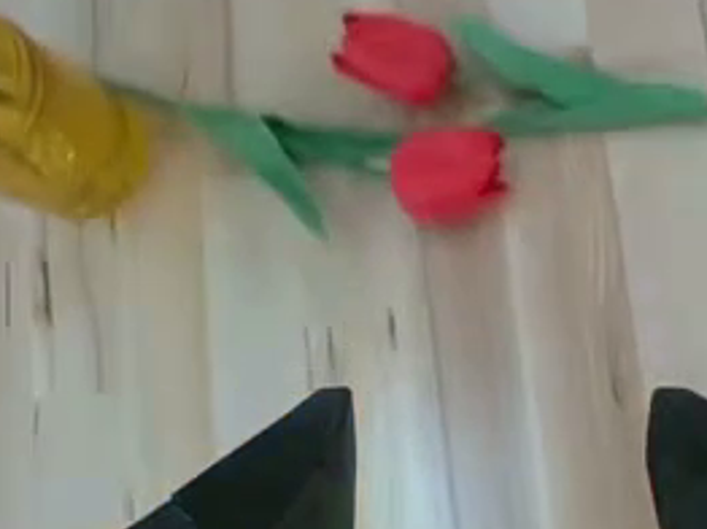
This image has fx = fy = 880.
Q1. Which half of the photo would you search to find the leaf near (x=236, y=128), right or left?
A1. left

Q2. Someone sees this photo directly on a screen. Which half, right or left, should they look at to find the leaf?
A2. left

